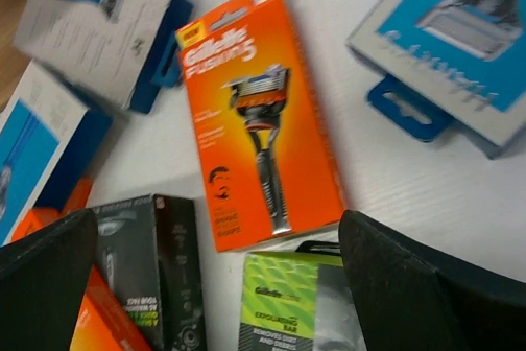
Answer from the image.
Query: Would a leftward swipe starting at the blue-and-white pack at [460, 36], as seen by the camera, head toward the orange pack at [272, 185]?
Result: Yes.
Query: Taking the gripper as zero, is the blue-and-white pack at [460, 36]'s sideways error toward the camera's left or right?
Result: Right.
